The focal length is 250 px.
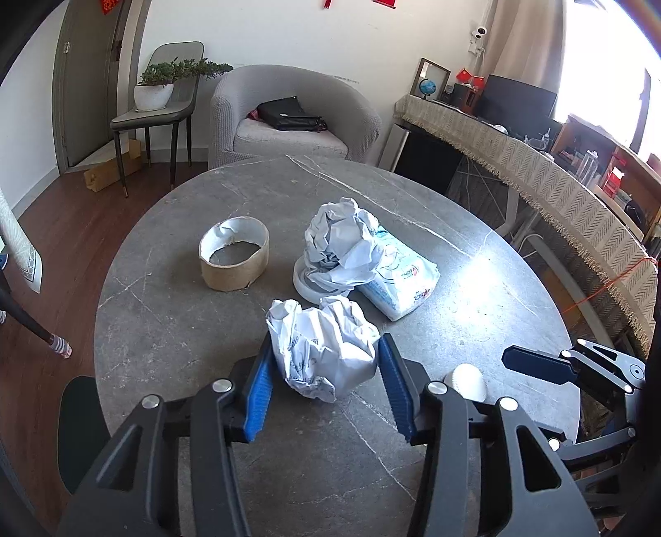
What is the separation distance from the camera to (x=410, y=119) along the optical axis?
1306mm

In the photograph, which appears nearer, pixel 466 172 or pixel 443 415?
pixel 443 415

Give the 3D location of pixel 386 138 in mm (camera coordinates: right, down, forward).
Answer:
(394, -919, 1514)

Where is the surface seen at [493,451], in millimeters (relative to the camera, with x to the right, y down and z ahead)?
(51, 55, 51)

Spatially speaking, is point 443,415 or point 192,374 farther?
point 192,374

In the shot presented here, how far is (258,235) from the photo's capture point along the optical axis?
175 mm

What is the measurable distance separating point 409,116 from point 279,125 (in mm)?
860

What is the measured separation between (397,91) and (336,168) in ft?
4.852

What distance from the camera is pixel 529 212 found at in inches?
34.20

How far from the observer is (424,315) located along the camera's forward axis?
0.575 ft

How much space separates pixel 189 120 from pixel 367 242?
153.3 centimetres

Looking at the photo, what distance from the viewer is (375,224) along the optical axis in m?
0.144

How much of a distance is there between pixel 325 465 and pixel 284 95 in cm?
150.7

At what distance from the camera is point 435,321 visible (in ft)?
0.568

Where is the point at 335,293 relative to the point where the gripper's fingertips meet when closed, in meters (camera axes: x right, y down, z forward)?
(0.004, -0.023, 0.025)

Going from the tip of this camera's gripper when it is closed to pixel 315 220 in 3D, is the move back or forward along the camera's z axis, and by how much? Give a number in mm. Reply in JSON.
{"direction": "forward", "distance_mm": 23}

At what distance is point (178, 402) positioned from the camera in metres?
0.070

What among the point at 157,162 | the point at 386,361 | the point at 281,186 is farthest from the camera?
the point at 157,162

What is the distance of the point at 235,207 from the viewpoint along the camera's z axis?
214 millimetres

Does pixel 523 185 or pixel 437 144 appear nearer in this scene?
pixel 523 185

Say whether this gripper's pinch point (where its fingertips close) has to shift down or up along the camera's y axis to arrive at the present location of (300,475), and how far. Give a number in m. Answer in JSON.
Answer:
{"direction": "down", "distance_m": 0.055}

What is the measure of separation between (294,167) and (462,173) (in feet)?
5.214

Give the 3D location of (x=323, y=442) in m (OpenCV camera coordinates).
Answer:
(-0.002, 0.079, 0.100)

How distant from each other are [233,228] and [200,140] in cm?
155.8

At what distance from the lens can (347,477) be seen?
89 mm

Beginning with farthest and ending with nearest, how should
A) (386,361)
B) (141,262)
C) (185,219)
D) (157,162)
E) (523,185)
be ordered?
(157,162) > (523,185) > (185,219) > (141,262) > (386,361)

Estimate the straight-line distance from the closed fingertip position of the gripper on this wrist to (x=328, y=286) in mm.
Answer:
35
